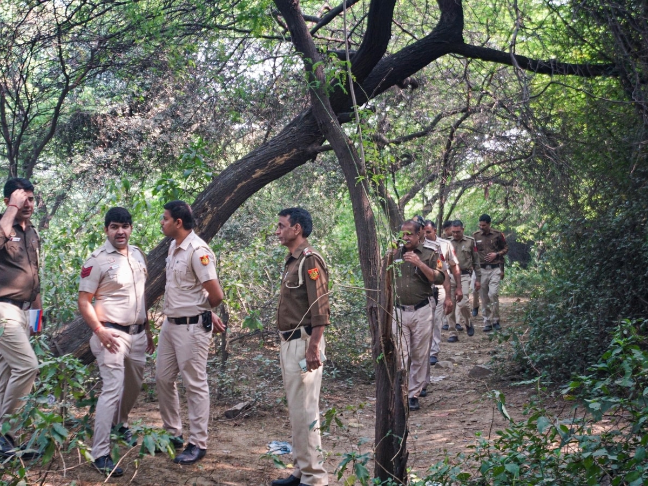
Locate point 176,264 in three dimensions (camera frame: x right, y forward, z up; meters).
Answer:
(-1.17, 5.20, -0.17)

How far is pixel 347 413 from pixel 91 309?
11.1 feet

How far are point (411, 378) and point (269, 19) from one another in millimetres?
4230

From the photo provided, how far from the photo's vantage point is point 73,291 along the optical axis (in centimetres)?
698

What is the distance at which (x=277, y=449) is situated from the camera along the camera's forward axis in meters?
5.49

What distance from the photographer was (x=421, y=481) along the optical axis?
12.3 feet

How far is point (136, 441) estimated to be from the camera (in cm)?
402

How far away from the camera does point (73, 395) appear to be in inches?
177

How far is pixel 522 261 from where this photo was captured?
2471 cm

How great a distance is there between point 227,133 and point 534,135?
417 cm

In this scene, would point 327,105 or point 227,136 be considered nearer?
point 327,105

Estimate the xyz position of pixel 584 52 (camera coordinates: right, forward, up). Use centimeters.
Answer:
(296, 760, 217)

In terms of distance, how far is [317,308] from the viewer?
14.9ft

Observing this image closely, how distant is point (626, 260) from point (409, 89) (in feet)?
14.4

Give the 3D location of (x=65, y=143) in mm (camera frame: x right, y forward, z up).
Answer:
(-5116, 12920, 1961)

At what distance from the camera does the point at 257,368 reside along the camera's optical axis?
25.9 ft

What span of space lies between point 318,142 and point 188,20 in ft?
7.67

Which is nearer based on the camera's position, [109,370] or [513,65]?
[109,370]

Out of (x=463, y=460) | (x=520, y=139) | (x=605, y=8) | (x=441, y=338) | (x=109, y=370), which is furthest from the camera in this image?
(x=441, y=338)

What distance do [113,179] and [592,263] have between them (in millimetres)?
7871

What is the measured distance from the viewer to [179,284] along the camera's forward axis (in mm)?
5184

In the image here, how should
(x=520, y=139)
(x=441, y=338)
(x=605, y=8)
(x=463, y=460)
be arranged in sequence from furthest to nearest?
(x=441, y=338) > (x=520, y=139) > (x=605, y=8) > (x=463, y=460)
